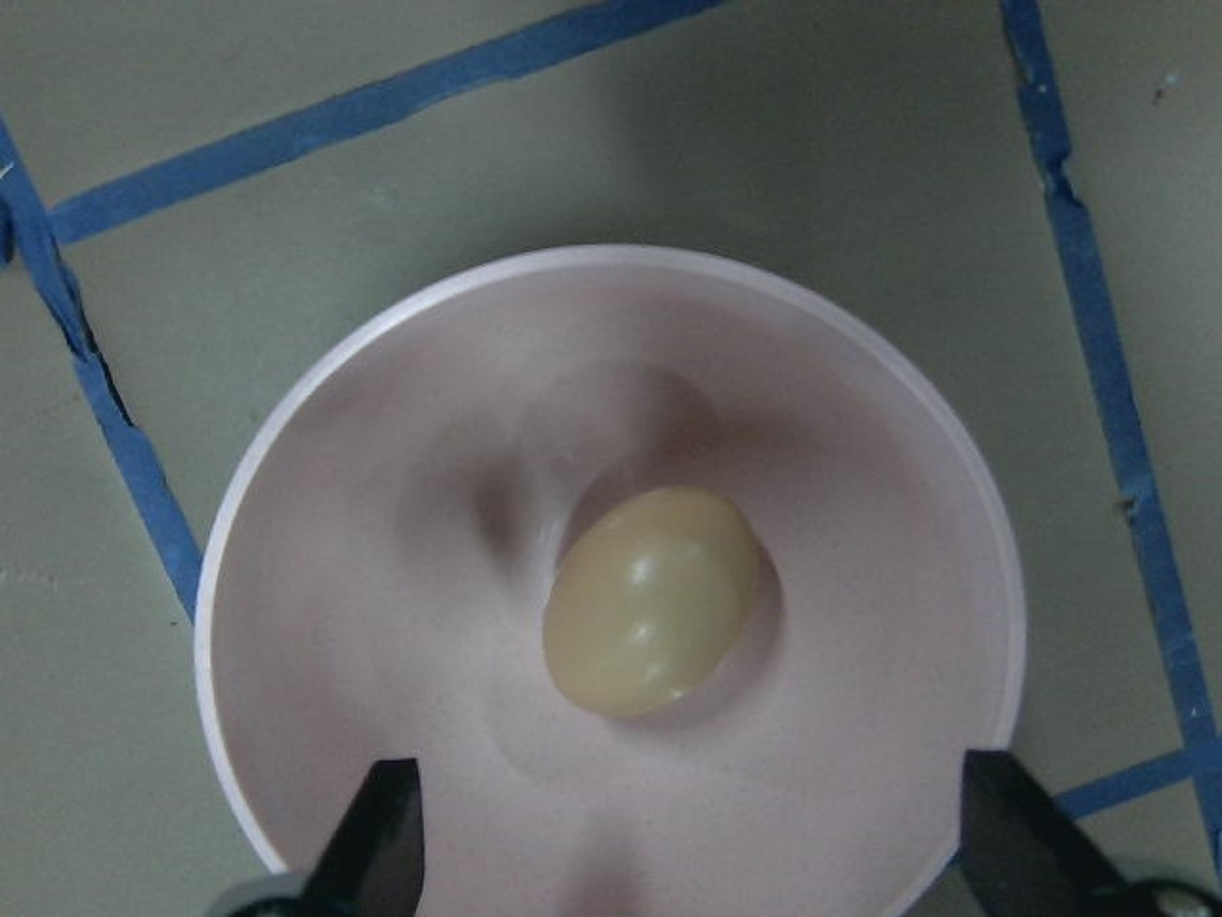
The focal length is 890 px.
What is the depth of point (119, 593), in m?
0.223
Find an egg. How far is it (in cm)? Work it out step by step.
Pixel: (652, 600)
Endpoints: (559, 690), (738, 511)
Span in pixels = √((738 - 559)² + (690 - 511)²) = 253 px
Real span ≈ 5.6 cm
Depth = focal length · real span / span in pixels = 890 · 5.6 / 253 = 19.7 cm
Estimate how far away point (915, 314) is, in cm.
22.1
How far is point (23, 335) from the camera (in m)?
0.211
